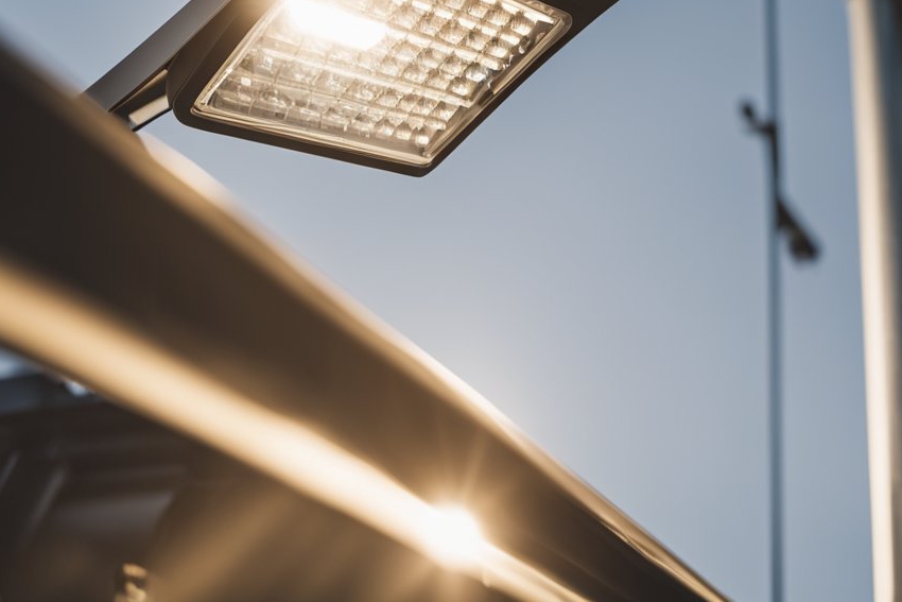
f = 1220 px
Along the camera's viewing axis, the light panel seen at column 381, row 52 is 980 mm out.
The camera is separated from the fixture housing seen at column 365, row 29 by 951 mm.
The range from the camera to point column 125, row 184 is 438 mm.
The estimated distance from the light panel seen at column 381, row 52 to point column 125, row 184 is 550 mm.
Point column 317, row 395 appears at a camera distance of 502 mm.
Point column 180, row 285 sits 458 mm from the camera.
